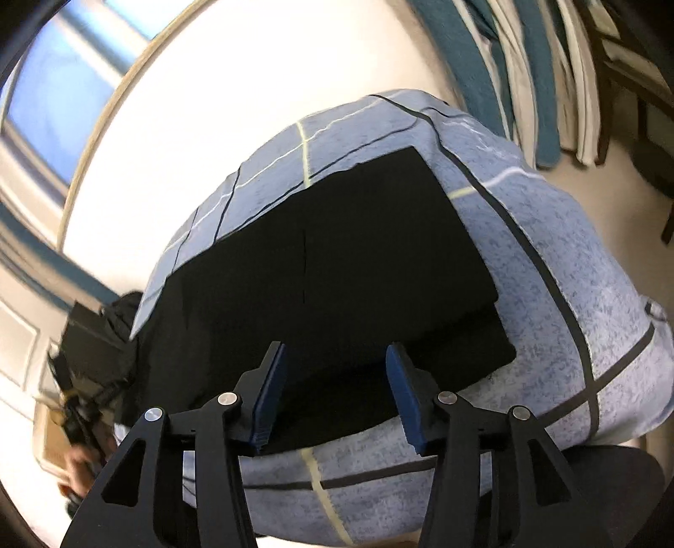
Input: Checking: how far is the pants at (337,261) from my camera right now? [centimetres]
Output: The depth is 17.2 centimetres.
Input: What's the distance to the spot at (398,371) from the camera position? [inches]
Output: The depth is 3.7 inches.
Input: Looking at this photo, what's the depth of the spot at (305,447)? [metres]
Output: Roughly 0.133 metres.
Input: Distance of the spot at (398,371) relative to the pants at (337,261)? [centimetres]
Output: They're about 9.4 centimetres apart.
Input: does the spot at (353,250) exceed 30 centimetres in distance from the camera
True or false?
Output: false
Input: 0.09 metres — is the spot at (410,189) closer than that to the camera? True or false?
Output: false
